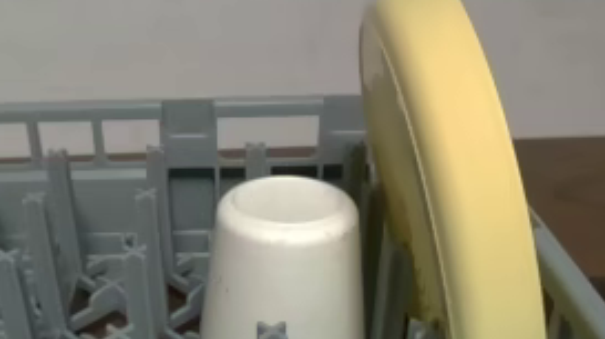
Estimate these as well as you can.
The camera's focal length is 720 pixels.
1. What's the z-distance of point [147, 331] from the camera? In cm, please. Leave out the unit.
29.2
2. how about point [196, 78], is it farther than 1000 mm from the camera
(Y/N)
N
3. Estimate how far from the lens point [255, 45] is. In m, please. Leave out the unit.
0.576
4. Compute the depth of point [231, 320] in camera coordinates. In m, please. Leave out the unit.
0.281
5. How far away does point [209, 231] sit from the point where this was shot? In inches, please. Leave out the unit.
17.7
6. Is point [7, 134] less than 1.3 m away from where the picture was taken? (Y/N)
Y
